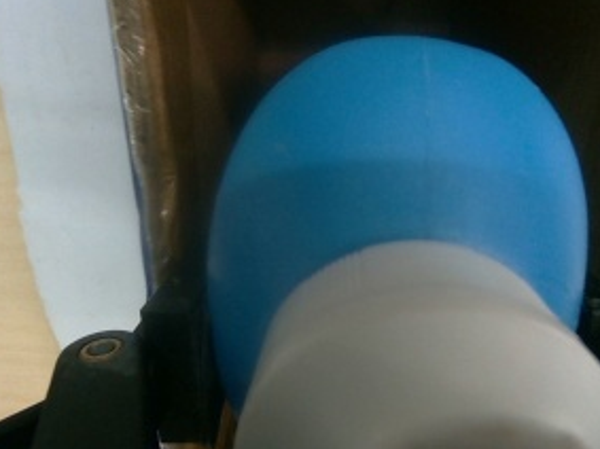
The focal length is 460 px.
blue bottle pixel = column 401, row 174
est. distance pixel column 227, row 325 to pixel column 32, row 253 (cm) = 24.1
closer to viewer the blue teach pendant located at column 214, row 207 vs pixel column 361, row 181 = No blue teach pendant in view
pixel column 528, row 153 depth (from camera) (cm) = 8.3
